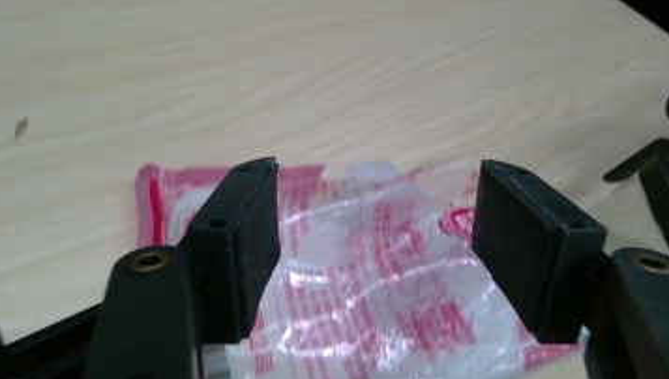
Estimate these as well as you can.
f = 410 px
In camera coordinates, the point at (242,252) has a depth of 7.7 centimetres.
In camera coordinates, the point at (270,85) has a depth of 30.8 centimetres.
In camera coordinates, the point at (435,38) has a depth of 39.3 centimetres.
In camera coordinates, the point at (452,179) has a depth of 20.7 centimetres.
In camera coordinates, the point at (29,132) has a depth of 24.6 centimetres.
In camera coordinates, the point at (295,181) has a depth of 22.0 centimetres.
